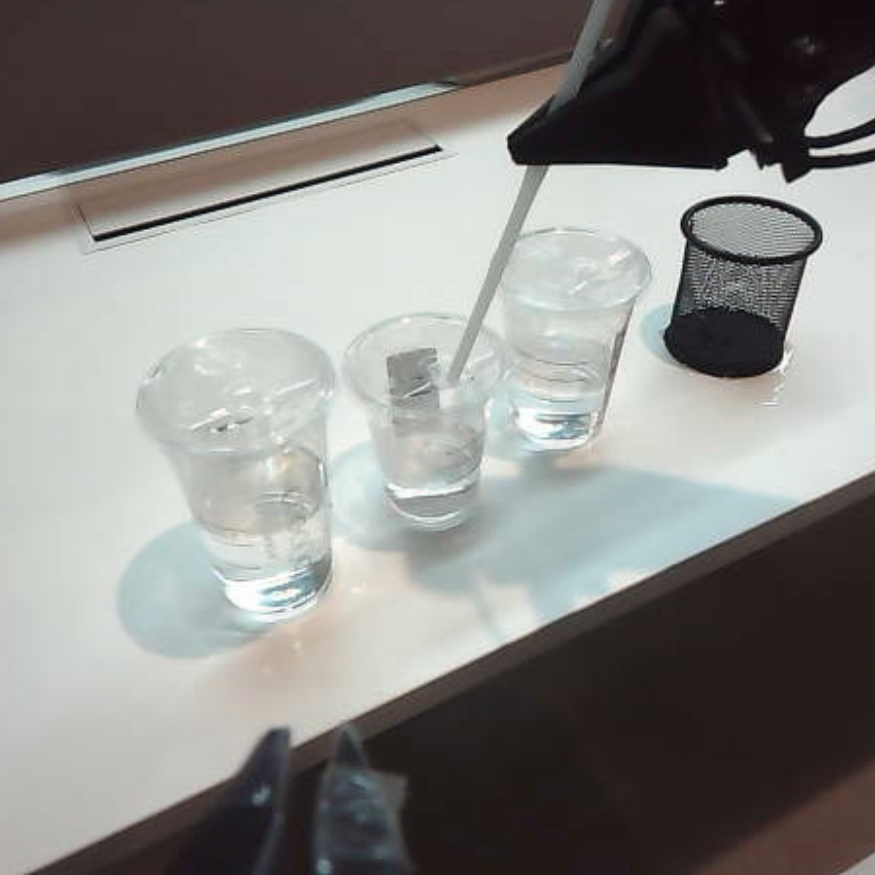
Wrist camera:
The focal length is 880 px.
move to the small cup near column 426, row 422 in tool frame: 2.1 cm right, 15.3 cm down and 34.2 cm forward.
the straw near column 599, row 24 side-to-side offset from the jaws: 8.5 cm right.
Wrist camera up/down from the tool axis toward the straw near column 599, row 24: Up.
